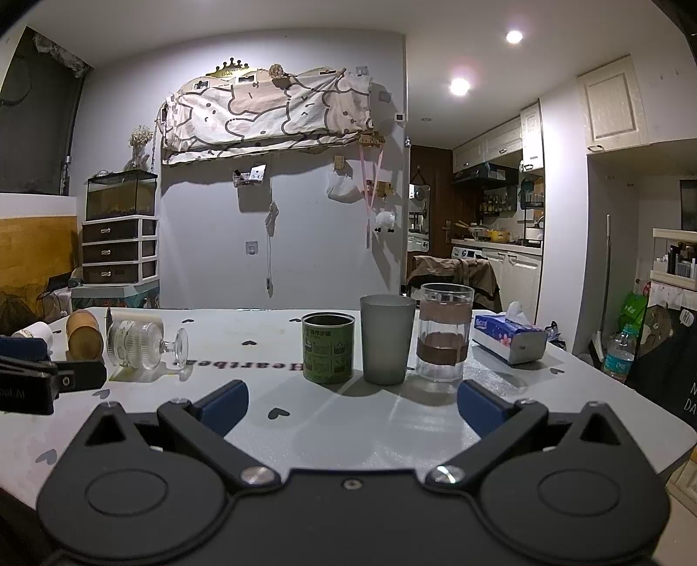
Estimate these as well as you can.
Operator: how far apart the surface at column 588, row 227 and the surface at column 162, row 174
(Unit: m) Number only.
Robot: 2.17
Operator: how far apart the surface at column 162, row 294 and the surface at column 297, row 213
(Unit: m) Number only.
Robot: 0.74
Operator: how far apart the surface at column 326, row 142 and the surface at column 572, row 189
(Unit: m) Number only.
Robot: 1.40
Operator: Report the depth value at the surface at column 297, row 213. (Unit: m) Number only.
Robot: 1.33
